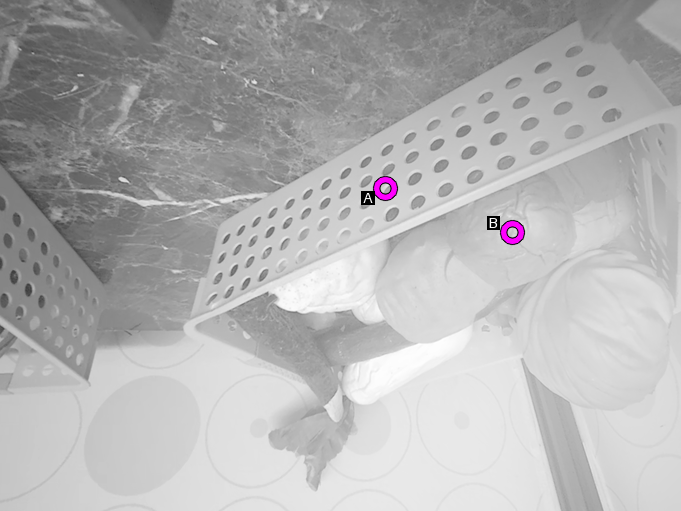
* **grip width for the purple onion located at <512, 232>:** 51 millimeters.
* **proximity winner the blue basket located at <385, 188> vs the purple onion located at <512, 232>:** The purple onion.
